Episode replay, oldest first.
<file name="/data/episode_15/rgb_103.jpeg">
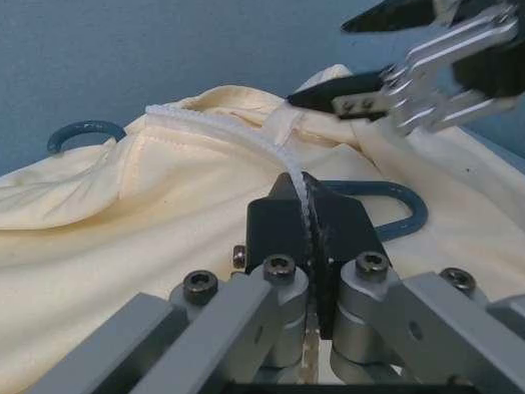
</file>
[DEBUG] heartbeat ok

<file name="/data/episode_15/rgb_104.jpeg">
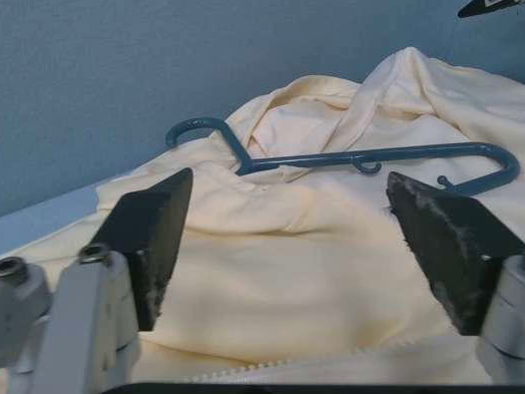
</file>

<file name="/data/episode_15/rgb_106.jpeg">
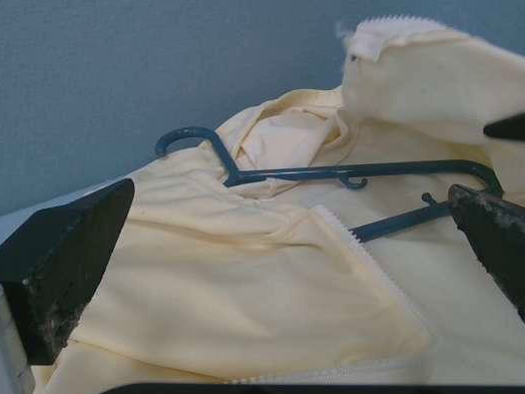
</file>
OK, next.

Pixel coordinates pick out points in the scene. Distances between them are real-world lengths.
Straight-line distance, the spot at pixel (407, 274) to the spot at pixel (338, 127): 15.0 centimetres.
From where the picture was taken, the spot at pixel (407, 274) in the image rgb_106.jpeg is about 22.2 centimetres away.
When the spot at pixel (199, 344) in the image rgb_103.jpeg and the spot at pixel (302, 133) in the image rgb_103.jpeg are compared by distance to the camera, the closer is the spot at pixel (199, 344) in the image rgb_103.jpeg.
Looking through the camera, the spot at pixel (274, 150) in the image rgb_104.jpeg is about 29.9 centimetres away.
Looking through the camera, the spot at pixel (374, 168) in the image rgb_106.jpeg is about 28.1 centimetres away.
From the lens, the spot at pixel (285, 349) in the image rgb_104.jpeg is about 16.5 centimetres away.
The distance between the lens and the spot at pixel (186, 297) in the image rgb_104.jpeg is 18.5 centimetres.
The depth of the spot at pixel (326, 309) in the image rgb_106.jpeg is 19.2 centimetres.
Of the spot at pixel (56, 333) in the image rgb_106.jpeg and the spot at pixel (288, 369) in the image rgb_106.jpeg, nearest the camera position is the spot at pixel (56, 333) in the image rgb_106.jpeg.
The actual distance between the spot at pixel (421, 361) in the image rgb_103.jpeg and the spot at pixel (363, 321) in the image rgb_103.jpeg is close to 2.4 centimetres.
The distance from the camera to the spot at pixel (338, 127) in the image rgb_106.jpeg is 32.4 centimetres.
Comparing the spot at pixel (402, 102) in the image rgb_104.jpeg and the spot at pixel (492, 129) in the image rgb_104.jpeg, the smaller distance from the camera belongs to the spot at pixel (492, 129) in the image rgb_104.jpeg.
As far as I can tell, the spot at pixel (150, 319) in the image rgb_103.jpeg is 9.2 centimetres from the camera.
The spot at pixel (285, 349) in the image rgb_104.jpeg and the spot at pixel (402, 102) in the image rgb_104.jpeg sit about 24.6 centimetres from each other.
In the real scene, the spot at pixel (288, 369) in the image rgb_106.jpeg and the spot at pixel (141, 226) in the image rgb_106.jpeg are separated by 13.2 centimetres, point to point.
